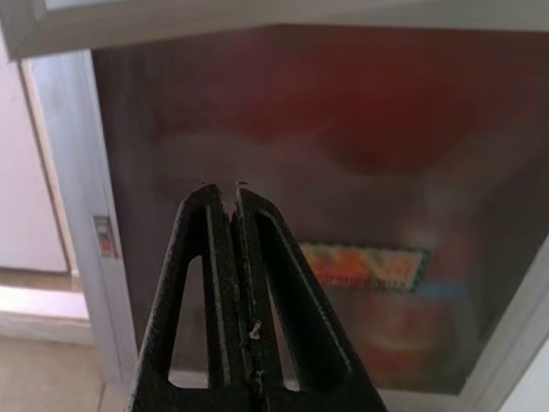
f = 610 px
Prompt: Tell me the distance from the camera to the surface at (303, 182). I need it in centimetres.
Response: 77.2 cm or so.

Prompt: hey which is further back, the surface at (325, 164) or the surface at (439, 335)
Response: The surface at (439, 335), I'd say.

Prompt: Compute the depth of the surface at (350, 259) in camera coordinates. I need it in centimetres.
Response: Around 86.4 cm.

